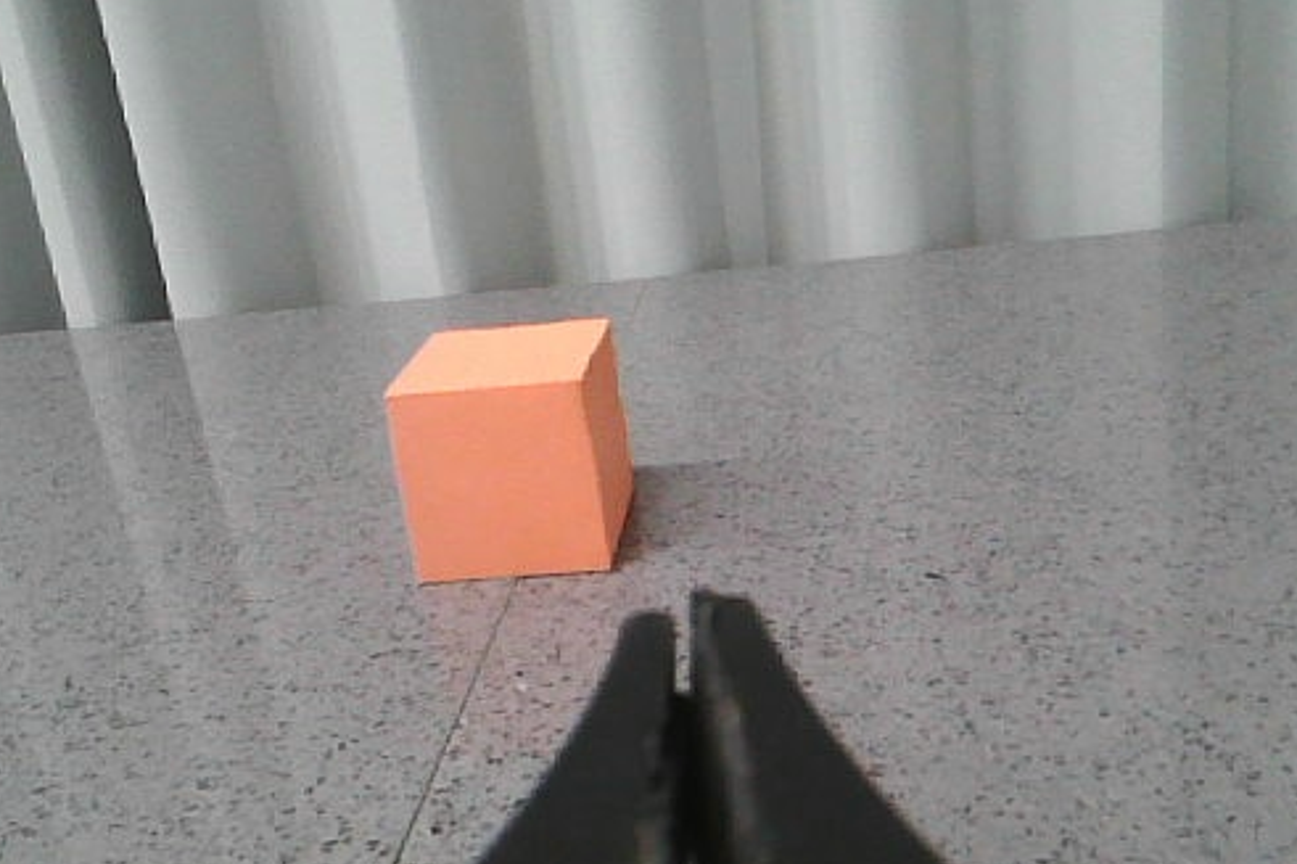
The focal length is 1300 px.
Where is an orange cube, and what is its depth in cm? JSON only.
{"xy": [505, 453], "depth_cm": 38.5}
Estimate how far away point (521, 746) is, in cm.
31.3
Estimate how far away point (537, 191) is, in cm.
74.8
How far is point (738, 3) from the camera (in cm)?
69.2
